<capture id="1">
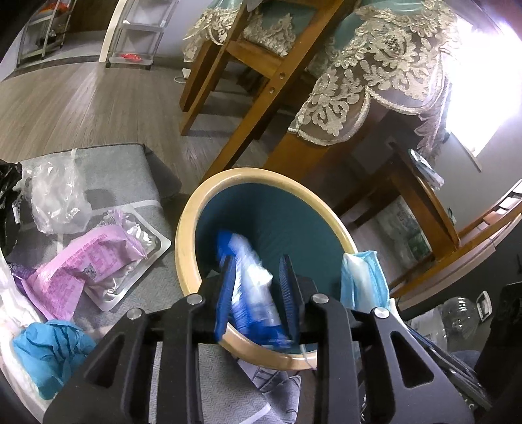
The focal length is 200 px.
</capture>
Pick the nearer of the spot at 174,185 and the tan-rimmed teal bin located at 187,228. The tan-rimmed teal bin located at 187,228.
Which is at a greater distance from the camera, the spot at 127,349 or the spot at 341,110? The spot at 341,110.
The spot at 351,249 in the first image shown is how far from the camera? 284 millimeters.
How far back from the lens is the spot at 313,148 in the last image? 335 millimeters.
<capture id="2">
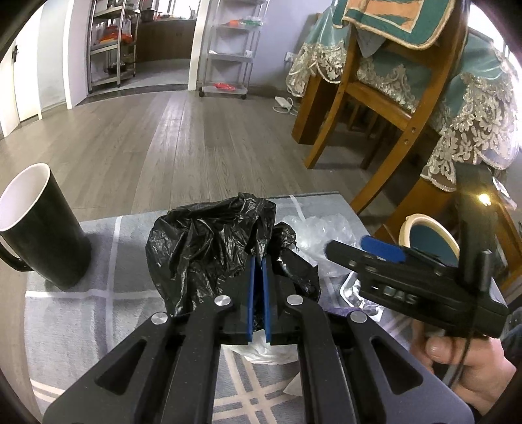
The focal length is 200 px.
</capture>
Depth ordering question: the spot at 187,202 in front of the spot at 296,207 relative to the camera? No.
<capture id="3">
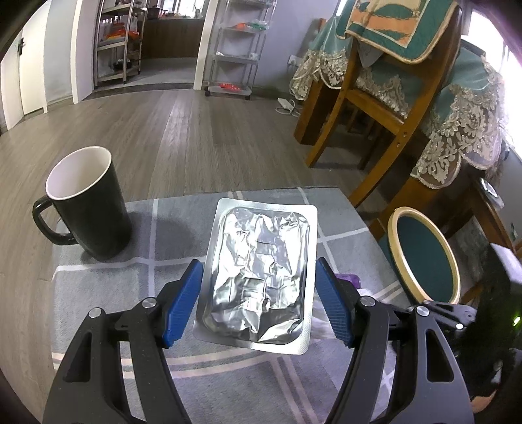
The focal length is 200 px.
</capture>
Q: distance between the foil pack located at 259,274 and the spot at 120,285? 178 millimeters.
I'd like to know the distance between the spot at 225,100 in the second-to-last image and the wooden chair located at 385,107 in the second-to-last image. 1072 millimeters.
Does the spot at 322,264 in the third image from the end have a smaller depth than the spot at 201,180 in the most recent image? Yes.
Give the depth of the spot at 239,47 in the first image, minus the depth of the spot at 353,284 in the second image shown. 188 millimeters.
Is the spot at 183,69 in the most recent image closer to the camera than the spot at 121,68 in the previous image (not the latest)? No.
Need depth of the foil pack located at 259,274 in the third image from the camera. 108 millimeters.
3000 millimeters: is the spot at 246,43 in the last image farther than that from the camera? No.
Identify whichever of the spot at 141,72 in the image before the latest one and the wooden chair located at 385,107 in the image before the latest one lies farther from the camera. The spot at 141,72 in the image before the latest one.
